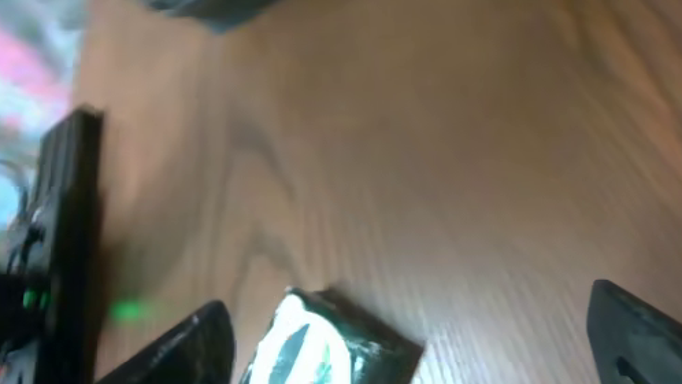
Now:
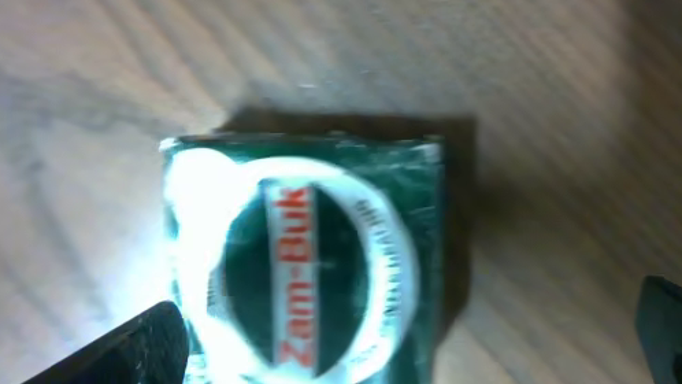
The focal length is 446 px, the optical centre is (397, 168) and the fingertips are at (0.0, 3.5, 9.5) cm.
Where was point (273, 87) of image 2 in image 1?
[348, 284]
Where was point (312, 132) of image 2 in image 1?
[348, 313]
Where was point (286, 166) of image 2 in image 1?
[320, 322]
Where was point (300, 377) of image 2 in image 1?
out of view
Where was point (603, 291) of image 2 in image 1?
out of view
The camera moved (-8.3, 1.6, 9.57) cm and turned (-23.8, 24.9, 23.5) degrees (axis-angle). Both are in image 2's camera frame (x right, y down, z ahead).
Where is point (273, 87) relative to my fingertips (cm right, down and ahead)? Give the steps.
Match in image 1: (348, 284)
Lens distortion: small
Corrected for the turn = (348, 284) rotated by (23.8, -24.9, -23.5) degrees = (155, 155)
Shift in x = 155 − 273 = -118 px
Pixels from centre = 155 − 397 = -242 px
Depth = (focal length × move right − pixels from centre × move ahead) / shift = (446 × (-8.3) − (-242) × 9.57) / (-118) = (-3701.8 − (-2315.94)) / (-118) = -1385.86 / (-118) = 11.7 cm
Right of the camera = (x − centre x) × depth / focal length = (273 − 397) × 11.7 / 446 = -3.3 cm
Down from the camera = (y − centre y) × depth / focal length = (87 − 168) × 11.7 / 446 = -2.1 cm
Offset = (right, down, depth) − fingertips = (-3.3, -2.1, 11.7) − (0.0, 3.5, 9.5) = (-3.3, -5.6, 2.2) cm
If I closed now, would that point be between the fingertips? no
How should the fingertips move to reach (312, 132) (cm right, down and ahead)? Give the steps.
Match in image 1: (348, 313)
Lens distortion: small
Corrected for the turn = (348, 313) rotated by (23.8, -24.9, -23.5) degrees = (172, 181)
Shift in x = 172 − 312 = -140 px
Pixels from centre = 172 − 397 = -225 px
Depth = (focal length × move right − pixels from centre × move ahead) / shift = (446 × (-8.3) − (-225) × 9.57) / (-140) = (-3701.8 − (-2153.25)) / (-140) = -1548.55 / (-140) = 11.1 cm
Right of the camera = (x − centre x) × depth / focal length = (312 − 397) × 11.1 / 446 = -2.1 cm
Down from the camera = (y − centre y) × depth / focal length = (132 − 168) × 11.1 / 446 = -0.9 cm
Offset = (right, down, depth) − fingertips = (-2.1, -0.9, 11.1) − (0.0, 3.5, 9.5) = (-2.1, -4.4, 1.6) cm
If I closed now, would that point be between the fingertips? no
